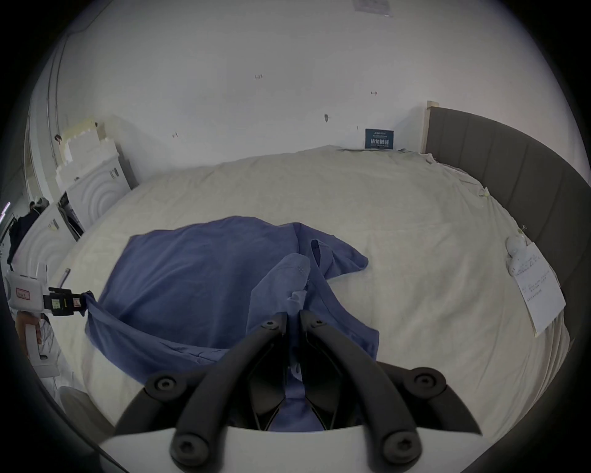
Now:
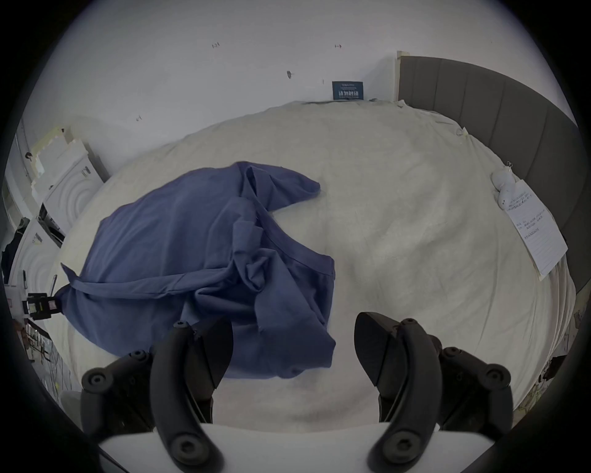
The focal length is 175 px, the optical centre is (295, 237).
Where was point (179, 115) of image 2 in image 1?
[216, 140]
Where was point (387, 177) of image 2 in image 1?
[420, 252]
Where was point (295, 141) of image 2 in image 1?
[339, 201]
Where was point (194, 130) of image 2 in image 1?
[228, 157]
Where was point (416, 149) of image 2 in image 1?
[445, 218]
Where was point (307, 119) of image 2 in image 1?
[346, 173]
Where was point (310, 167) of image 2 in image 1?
[356, 236]
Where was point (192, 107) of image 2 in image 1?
[229, 134]
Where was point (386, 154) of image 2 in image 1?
[420, 226]
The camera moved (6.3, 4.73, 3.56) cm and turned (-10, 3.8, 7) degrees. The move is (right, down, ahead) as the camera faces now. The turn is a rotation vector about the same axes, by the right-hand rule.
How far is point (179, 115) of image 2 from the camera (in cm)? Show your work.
In image 1: (216, 140)
Lens distortion: too large to triangulate
Depth ≈ 72.7 cm
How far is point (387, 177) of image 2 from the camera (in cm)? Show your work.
In image 1: (420, 252)
Lens distortion: too large to triangulate
Depth ≈ 24.0 cm
